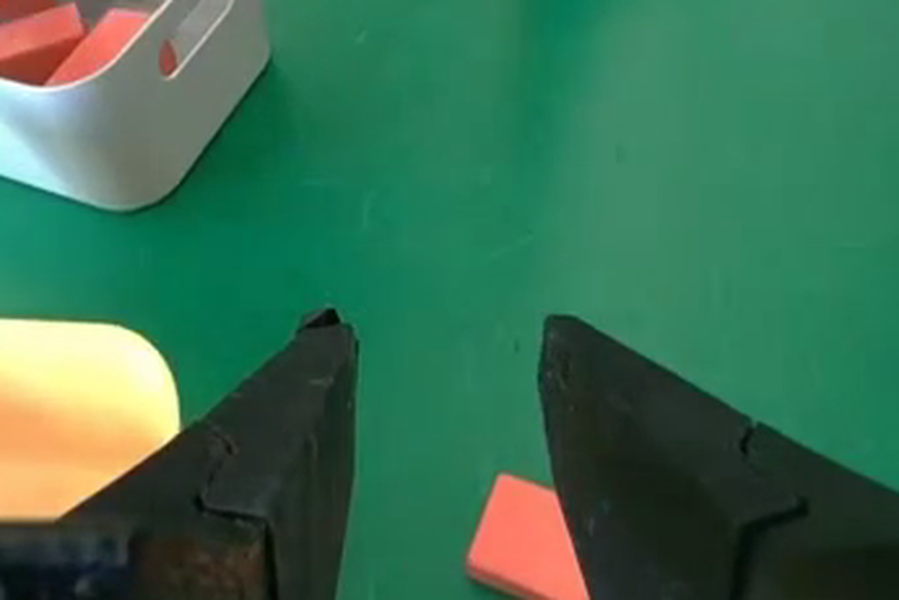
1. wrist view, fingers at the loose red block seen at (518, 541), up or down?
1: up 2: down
2
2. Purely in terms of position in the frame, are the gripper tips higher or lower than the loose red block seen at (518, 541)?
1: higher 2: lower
1
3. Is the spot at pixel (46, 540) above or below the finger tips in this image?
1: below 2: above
1
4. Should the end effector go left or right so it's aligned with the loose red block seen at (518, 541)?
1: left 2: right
2
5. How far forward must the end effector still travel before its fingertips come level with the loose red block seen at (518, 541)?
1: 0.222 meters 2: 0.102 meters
2
